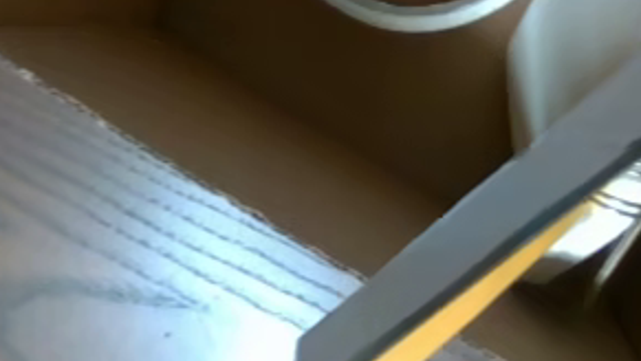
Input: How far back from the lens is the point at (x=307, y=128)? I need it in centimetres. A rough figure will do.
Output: 24 cm
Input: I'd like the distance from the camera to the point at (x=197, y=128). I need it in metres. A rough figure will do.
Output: 0.18 m
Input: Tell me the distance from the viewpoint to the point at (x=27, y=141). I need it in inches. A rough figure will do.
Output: 11 in
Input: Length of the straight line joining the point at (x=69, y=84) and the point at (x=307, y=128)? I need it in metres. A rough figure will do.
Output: 0.10 m
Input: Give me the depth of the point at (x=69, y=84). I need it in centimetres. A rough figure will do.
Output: 16 cm
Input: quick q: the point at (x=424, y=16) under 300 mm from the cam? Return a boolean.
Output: True
